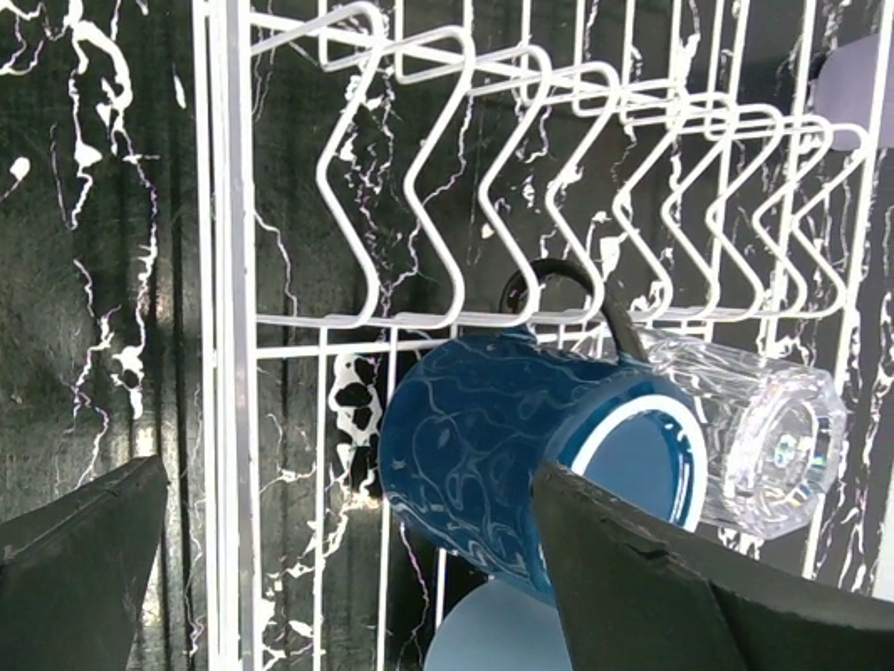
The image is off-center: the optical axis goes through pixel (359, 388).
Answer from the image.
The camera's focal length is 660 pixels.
### What is the 3D position of the dark blue cup relative to the camera, given as x, y, z in m with axes x right, y down, z forward?
[0.044, 0.006, 0.215]

